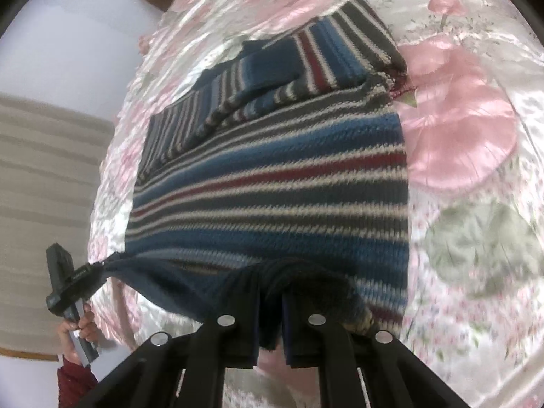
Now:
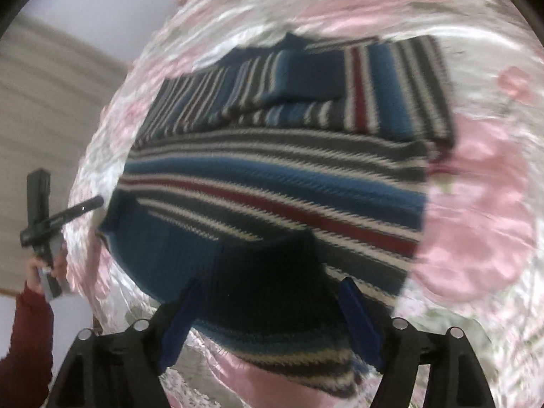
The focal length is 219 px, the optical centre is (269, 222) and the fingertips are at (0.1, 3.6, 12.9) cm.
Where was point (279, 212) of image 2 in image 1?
[274, 178]
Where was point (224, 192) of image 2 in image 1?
[224, 183]
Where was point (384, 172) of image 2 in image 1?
[353, 110]
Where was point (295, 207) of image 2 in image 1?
[287, 169]
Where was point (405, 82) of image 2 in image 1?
[347, 39]
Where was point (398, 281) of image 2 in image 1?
[398, 190]
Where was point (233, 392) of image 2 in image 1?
[277, 380]
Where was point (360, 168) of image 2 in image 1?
[332, 116]
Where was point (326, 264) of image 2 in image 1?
[327, 203]
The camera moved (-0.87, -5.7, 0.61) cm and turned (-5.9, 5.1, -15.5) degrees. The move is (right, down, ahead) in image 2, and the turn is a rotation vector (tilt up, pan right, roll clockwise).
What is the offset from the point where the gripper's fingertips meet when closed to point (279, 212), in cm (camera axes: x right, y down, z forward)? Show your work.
Match in image 1: (274, 178)
Lens distortion: small
Without the rotation = (274, 178) rotated by (5.9, -5.1, 15.5) degrees = (270, 155)
Parallax in y = 155 - 212 = -57 px
Pixels from centre = 155 - 222 = -67 px
Depth = (focal length * move down - pixels from centre * move ahead) / parallax = (219 * (-5.7) - (-67) * 0.61) / (-57) = (-1248.3 - (-40.87)) / (-57) = -1207.43 / (-57) = 21.2 cm
Right of the camera = (x - centre x) * depth / focal length = (279 - 269) * 21.2 / 219 = 1.0 cm
Down from the camera = (y - centre y) * depth / focal length = (212 - 222) * 21.2 / 219 = -1.0 cm
Offset = (right, down, depth) - fingertips = (1.0, -1.0, 21.2) - (0.1, 3.6, 12.9) = (0.9, -4.6, 8.3) cm
Between the fingers? no
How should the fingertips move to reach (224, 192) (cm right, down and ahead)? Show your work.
Match in image 1: (224, 183)
Lens distortion: small
Without the rotation = (224, 183) rotated by (5.9, -5.1, 15.5) degrees = (218, 144)
Parallax in y = 144 - 192 = -48 px
Pixels from centre = 144 - 222 = -78 px
Depth = (focal length * move down - pixels from centre * move ahead) / parallax = (219 * (-5.7) - (-78) * 0.61) / (-48) = (-1248.3 - (-47.58)) / (-48) = -1200.72 / (-48) = 25.0 cm
Right of the camera: about -5.3 cm
Down from the camera: about -3.5 cm
Offset = (right, down, depth) - fingertips = (-5.3, -3.5, 25.0) - (0.1, 3.6, 12.9) = (-5.4, -7.1, 12.1) cm
Between the fingers? no
